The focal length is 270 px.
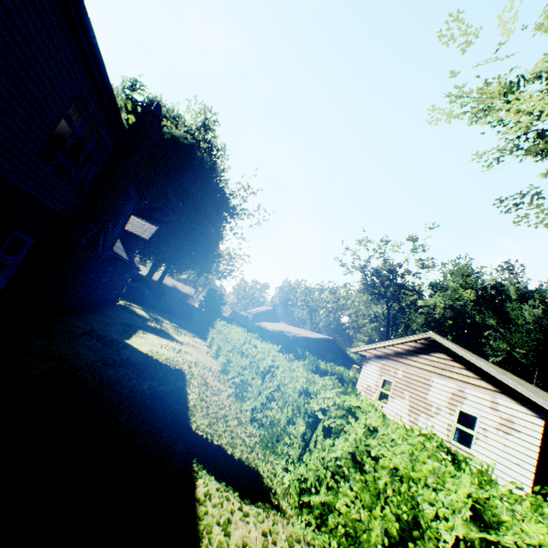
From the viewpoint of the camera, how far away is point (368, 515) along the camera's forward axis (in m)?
4.23

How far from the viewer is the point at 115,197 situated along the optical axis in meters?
10.2

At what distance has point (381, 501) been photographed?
4.01 meters

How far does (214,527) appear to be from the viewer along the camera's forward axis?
13.5ft

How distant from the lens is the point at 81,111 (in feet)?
28.3

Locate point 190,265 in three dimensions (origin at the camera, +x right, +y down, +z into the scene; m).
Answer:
(-22.28, -2.17, 73.12)

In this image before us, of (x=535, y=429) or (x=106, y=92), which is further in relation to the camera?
(x=535, y=429)

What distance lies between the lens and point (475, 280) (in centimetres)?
6191

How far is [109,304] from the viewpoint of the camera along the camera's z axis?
20.6 meters

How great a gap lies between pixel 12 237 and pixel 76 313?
7290 millimetres

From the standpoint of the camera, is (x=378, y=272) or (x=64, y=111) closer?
(x=64, y=111)

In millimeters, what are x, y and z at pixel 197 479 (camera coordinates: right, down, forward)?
(-1403, 3770, 5016)

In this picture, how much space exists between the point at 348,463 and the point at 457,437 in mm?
22857

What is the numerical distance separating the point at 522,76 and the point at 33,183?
11.4m

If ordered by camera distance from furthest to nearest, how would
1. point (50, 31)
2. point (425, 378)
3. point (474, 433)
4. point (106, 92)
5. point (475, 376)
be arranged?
point (425, 378)
point (475, 376)
point (474, 433)
point (106, 92)
point (50, 31)

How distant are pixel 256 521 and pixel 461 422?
24.0 meters

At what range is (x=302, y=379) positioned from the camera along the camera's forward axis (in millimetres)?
7992

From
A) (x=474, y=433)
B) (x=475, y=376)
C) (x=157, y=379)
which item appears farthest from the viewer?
(x=475, y=376)

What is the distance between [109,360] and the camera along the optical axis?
8.91 m

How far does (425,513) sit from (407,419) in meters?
13.4

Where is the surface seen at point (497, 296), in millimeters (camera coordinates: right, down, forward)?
(53728, 5466, 66000)

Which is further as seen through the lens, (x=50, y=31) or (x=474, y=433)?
(x=474, y=433)

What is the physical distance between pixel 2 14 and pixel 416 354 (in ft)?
63.3
